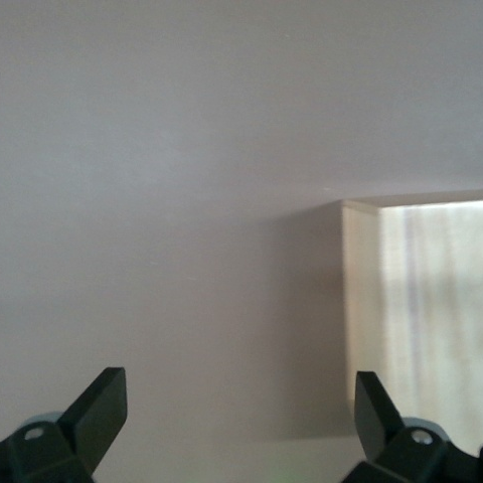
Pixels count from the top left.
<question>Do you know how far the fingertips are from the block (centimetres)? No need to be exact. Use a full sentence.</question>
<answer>Distance from the claw tips to the block is estimated at 34 centimetres.</answer>
